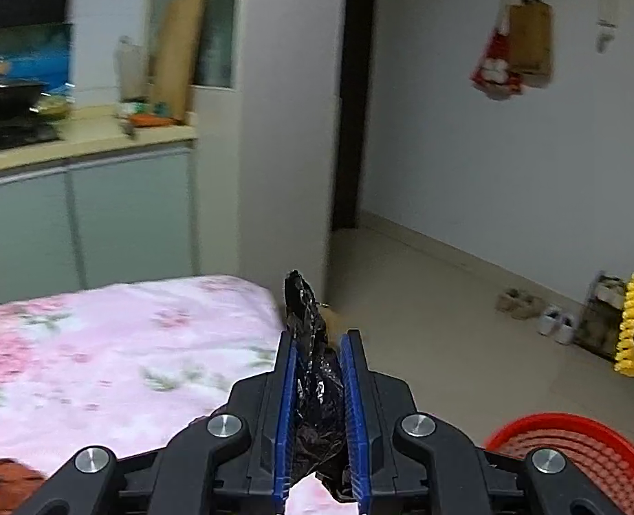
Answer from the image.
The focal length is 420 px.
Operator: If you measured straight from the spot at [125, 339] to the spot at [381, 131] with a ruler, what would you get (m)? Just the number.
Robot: 2.241
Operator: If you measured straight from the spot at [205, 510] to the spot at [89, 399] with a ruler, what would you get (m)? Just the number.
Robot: 0.349
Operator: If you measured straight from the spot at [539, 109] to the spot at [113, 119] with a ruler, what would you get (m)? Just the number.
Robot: 1.797
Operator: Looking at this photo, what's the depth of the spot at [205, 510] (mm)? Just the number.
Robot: 57
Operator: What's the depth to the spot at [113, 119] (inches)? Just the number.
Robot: 52.4
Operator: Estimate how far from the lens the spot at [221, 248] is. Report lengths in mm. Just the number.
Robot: 1201
